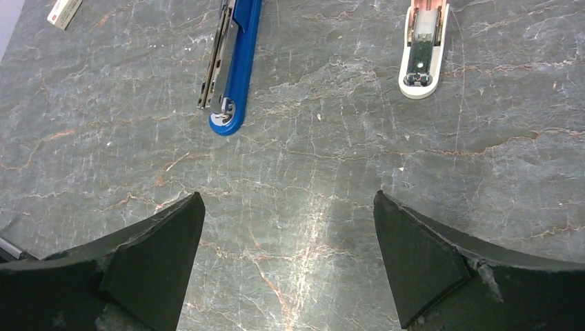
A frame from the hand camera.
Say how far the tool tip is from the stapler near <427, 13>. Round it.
0.17 metres.

